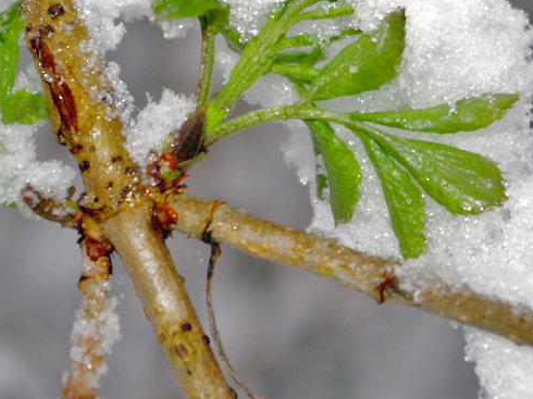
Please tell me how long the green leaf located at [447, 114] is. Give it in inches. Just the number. 1.0
